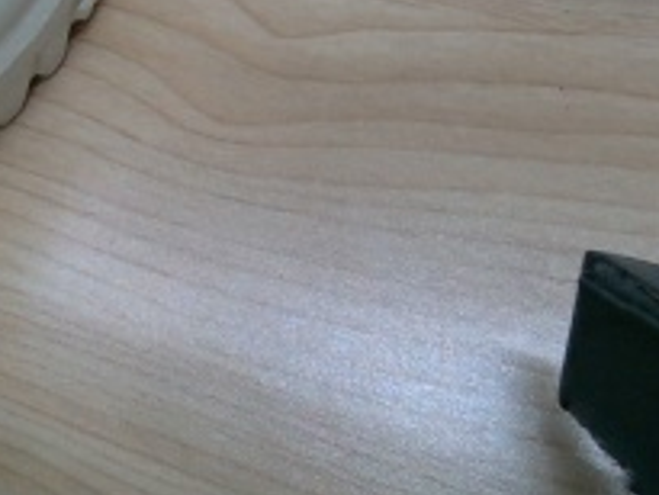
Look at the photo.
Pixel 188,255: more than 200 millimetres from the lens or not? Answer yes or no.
no
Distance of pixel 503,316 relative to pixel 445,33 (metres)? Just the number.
0.063
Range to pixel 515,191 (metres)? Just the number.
0.135
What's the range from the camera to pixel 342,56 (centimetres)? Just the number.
15.1
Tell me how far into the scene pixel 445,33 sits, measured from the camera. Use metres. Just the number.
0.152
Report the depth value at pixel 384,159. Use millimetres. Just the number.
139
